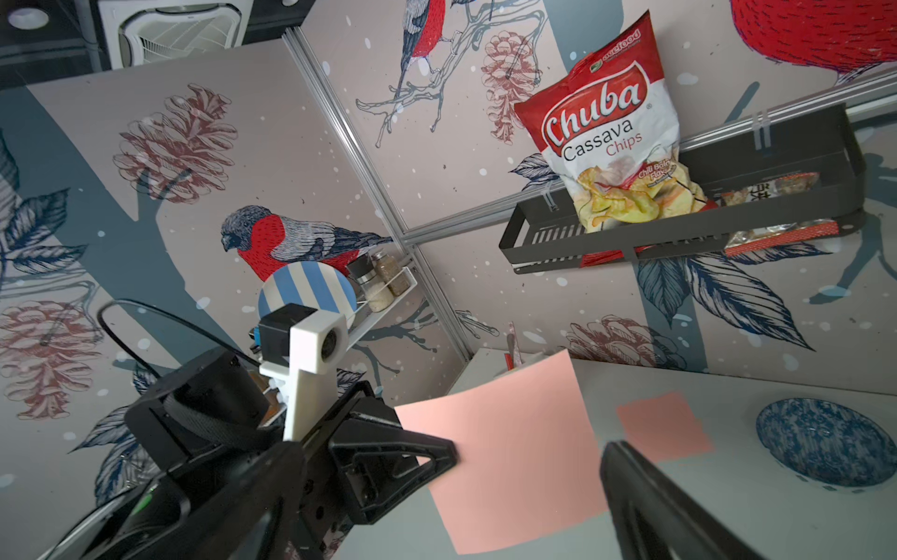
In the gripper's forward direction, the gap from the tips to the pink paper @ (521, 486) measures 0.06 metres.
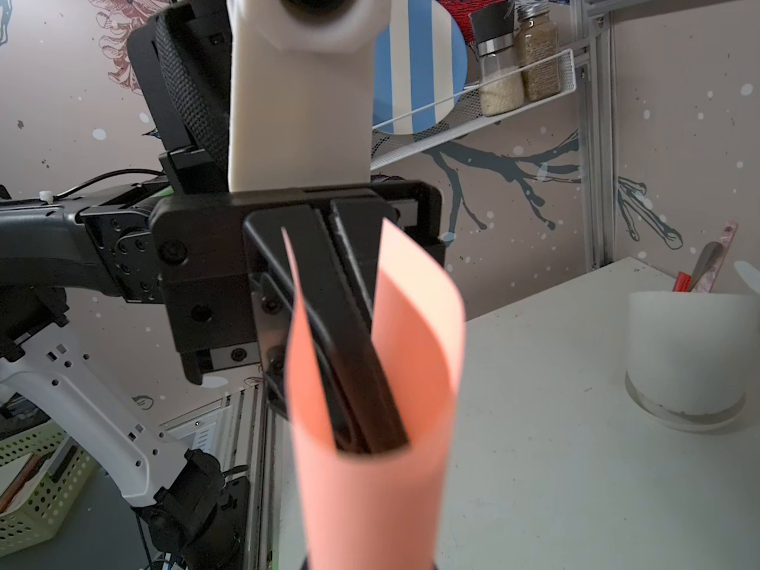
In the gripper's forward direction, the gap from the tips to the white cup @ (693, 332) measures 0.28 metres.
